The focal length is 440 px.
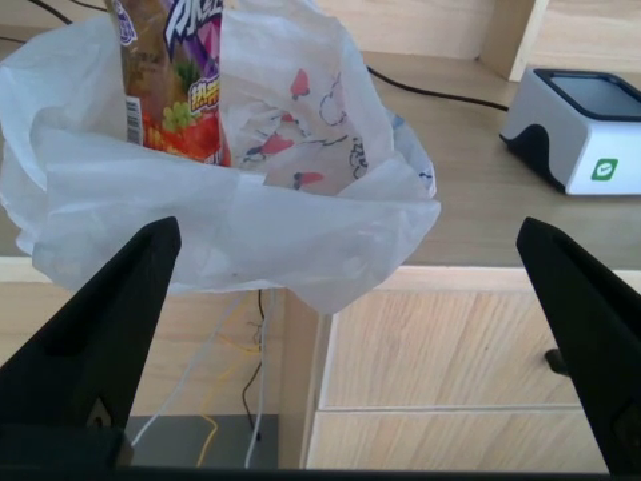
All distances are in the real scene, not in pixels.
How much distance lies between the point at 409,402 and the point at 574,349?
25.9cm

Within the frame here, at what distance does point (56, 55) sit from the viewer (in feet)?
0.784

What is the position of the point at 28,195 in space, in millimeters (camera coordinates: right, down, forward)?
(-140, -21, 211)

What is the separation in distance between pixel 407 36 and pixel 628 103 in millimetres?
376

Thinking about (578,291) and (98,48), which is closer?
(578,291)

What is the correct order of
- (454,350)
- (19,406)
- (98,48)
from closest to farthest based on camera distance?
(19,406)
(98,48)
(454,350)

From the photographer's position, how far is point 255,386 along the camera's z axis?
103.0 cm

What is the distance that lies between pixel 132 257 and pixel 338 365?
22.8 centimetres

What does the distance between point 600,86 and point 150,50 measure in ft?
1.187

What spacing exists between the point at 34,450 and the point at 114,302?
3.5 centimetres

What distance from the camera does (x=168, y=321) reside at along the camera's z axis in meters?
0.900

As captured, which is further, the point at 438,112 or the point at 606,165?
the point at 438,112

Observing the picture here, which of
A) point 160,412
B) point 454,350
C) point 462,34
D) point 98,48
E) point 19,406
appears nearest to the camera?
point 19,406

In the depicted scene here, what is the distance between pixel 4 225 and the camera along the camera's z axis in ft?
0.845

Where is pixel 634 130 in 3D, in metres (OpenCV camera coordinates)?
(0.229, -0.080, 0.322)

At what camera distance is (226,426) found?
1063 millimetres

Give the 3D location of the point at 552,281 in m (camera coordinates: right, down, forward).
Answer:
(0.060, 0.011, 0.114)

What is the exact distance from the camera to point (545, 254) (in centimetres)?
11.7

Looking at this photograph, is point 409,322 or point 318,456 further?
point 318,456

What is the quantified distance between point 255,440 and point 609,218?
0.955 m

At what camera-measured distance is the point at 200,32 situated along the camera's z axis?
23.0 cm

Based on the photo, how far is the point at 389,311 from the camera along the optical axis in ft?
0.924

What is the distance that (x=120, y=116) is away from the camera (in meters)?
0.263
